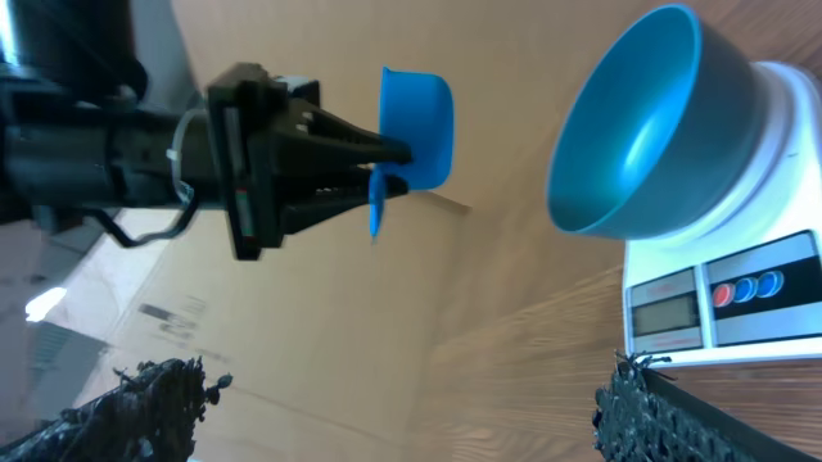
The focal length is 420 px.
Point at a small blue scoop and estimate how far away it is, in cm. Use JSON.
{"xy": [415, 94], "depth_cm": 26.1}
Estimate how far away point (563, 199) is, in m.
0.36
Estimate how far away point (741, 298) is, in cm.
24.4
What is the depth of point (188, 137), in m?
0.21
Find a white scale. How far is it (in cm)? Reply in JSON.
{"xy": [723, 281], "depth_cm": 25.8}
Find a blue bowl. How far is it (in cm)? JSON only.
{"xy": [663, 155], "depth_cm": 23.1}
